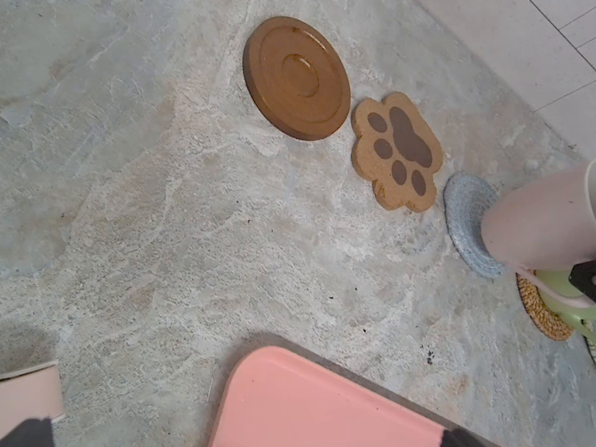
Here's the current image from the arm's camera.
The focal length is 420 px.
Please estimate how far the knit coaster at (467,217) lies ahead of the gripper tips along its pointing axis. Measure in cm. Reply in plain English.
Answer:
About 31.8 cm, forward only.
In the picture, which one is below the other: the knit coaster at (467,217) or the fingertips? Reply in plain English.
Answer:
In the picture, the fingertips are below the knit coaster at (467,217).
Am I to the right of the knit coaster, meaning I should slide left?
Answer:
no
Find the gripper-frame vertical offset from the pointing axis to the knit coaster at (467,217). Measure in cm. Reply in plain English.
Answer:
You'd move 13.1 cm down.
